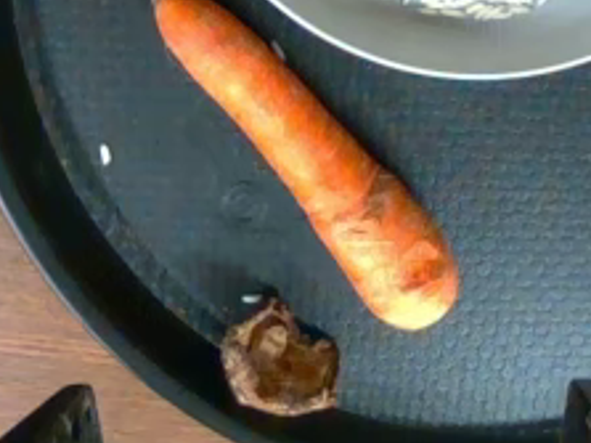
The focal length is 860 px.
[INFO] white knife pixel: Not in the image
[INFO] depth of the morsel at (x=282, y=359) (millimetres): 292
